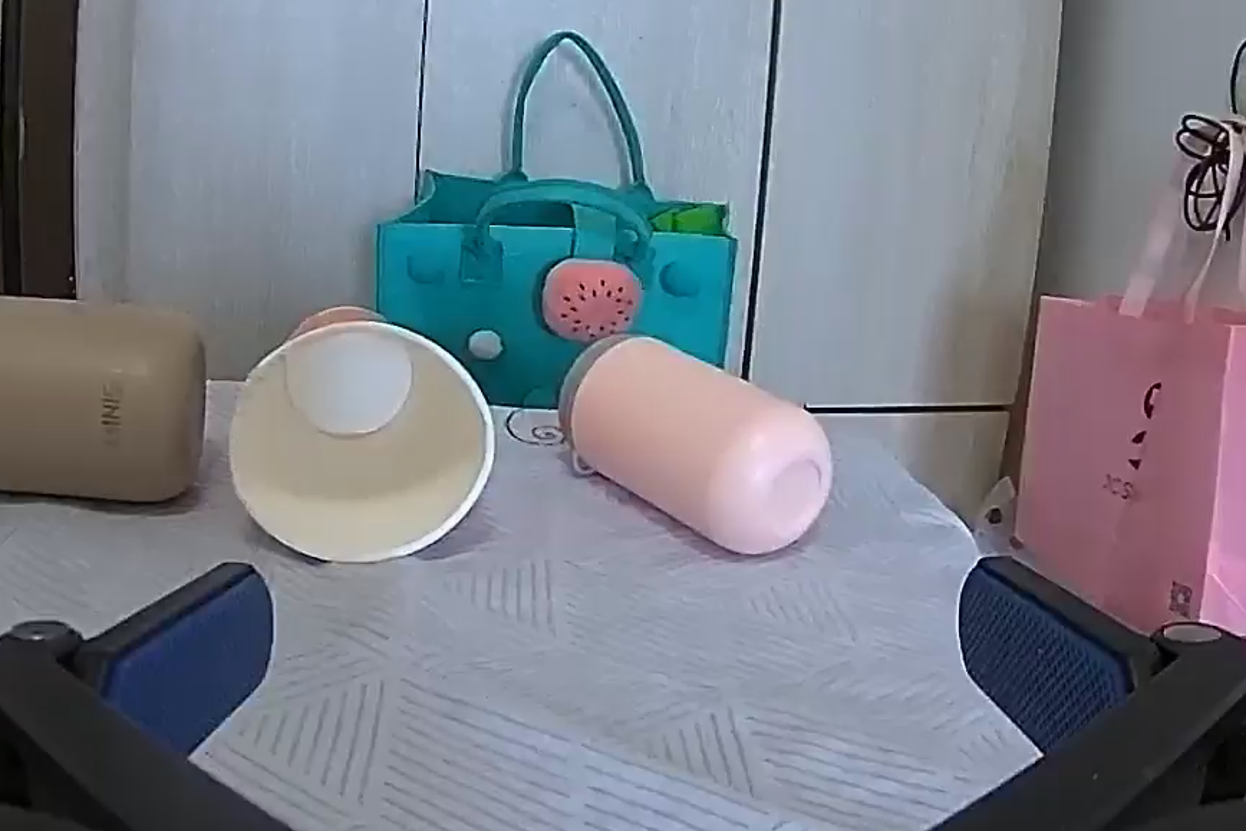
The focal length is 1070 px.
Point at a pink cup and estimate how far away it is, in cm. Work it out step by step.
Pixel: (706, 445)
Endpoints: (656, 507), (734, 376)
Span in the image = √((734 - 656)² + (507 - 376)²) = 152 px
Real span ≈ 5.6 cm
Distance = focal length · real span / span in the image = 1070 · 5.6 / 152 = 39.4 cm
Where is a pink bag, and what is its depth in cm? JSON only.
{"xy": [1144, 504], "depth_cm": 79.6}
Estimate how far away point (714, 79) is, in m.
1.02
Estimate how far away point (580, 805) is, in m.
0.23
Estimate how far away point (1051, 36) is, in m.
1.08
